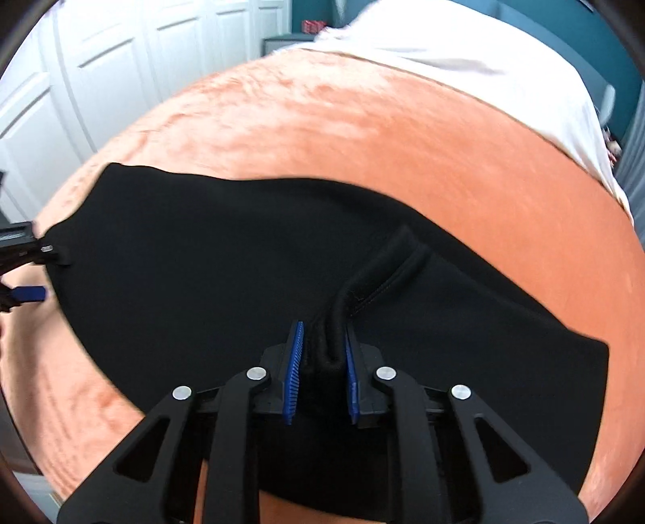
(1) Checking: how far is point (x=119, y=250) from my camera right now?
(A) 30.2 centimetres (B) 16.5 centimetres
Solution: B
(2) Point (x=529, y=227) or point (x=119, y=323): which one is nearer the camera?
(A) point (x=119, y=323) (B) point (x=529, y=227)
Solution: A
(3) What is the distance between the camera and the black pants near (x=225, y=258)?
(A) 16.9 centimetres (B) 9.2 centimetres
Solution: A
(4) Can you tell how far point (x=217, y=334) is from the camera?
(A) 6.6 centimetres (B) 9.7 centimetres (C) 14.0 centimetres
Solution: C
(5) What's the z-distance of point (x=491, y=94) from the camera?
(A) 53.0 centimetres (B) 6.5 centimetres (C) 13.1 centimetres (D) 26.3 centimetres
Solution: A
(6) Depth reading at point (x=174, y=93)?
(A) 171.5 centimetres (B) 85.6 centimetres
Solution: B
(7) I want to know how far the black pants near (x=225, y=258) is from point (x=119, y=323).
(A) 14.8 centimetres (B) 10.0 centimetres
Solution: B
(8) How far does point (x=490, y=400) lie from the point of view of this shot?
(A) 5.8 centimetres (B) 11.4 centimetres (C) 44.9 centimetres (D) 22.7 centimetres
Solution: B
